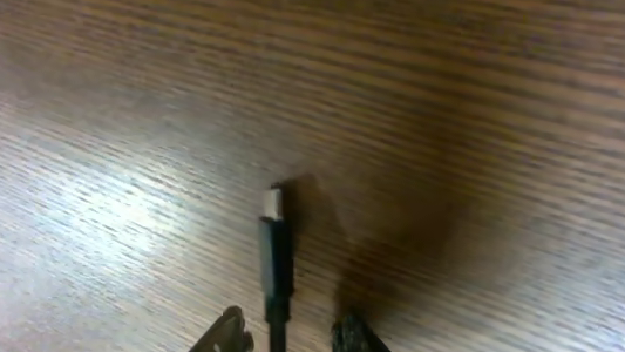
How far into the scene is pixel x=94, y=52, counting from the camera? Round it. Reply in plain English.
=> Looking through the camera, pixel x=94, y=52 is about 10 cm away.
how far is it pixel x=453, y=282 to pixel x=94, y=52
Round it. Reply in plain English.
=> From pixel x=453, y=282 to pixel x=94, y=52 it is 11 cm.
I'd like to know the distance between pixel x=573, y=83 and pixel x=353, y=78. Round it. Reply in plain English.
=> A straight line from pixel x=573, y=83 to pixel x=353, y=78 would be 4 cm long.
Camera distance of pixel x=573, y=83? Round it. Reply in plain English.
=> The distance from the camera to pixel x=573, y=83 is 7 cm.
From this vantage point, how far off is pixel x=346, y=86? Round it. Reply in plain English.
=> The camera sees pixel x=346, y=86 at a depth of 8 cm.
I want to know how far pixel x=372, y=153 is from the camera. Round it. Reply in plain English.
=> The depth at pixel x=372, y=153 is 8 cm.
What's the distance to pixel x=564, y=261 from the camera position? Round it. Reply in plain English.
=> In camera coordinates, pixel x=564, y=261 has a depth of 8 cm.
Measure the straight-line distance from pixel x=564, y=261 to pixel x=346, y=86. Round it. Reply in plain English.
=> In the real scene, pixel x=564, y=261 and pixel x=346, y=86 are separated by 6 cm, point to point.
